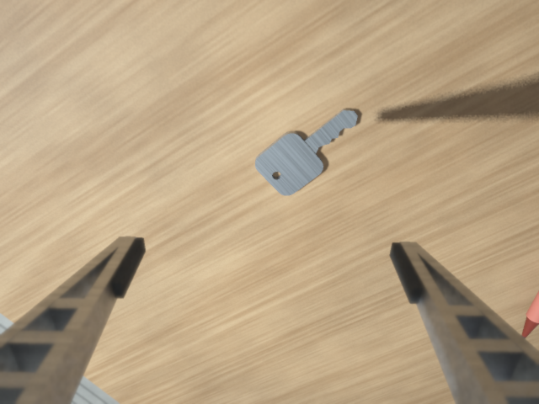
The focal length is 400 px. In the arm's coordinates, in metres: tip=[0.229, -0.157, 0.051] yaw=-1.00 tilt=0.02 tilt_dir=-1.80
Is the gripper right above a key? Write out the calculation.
Key: at (300, 154)
Where the gripper would land: (267, 132)
Error right in the image ≈ 0.014 m
Error up in the image ≈ -0.009 m
Image right, in the arm's axes = (cos(yaw), sin(yaw)) = (cos(-1.00), sin(-1.00)) = (0.540, -0.841)
Image up, in the arm's axes = (-sin(yaw), cos(yaw)) = (0.841, 0.540)
Move = error right * image right + error up * image up = 0.014 * (0.540, -0.841) + (-0.009) * (0.841, 0.540) = (0.000, -0.017) m
Target = tip + move = (0.229, -0.157) + (0.000, -0.017) = (0.229, -0.174) m
Distance to move = sqrt(0.000^2 + (-0.017)^2) = 0.017 m
Lined up (within 0.02 m)? 0.017 < 0.02, so yes
